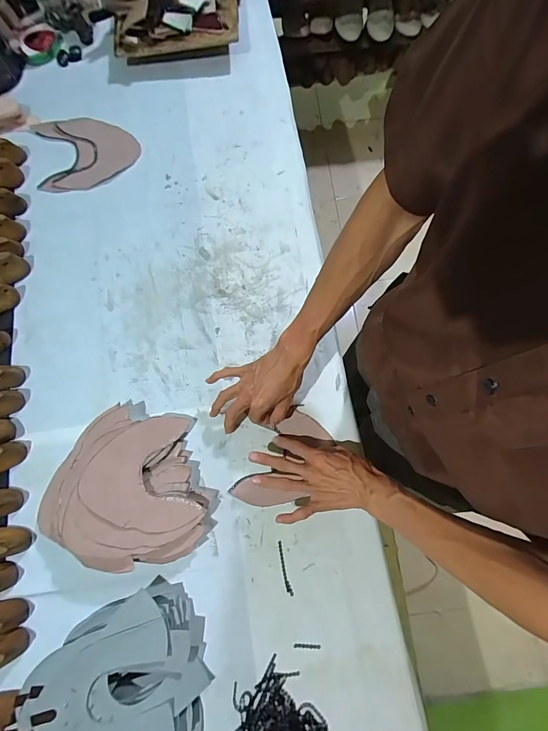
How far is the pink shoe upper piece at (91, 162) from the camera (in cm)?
73.0
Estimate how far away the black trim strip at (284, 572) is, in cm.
54.8
